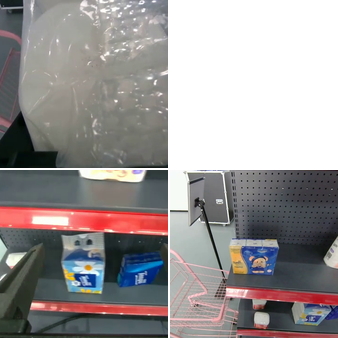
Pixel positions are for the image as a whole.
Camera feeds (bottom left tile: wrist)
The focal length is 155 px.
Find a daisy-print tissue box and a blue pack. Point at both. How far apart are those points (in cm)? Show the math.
Daisy-print tissue box: at (84, 265), depth ≈ 51.6 cm
Blue pack: at (139, 270), depth ≈ 59.5 cm
Difference in the image plane ≈ 21.2 cm
Depth difference = 59.5 - 51.6 = 7.9 cm
Straight-line distance = √(difference in the image plane² + depth difference²) = √(21.2² + 7.9²) = 22.6 cm
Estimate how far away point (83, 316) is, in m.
1.01
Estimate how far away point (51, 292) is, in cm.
65.6
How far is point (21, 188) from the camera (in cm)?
35.5
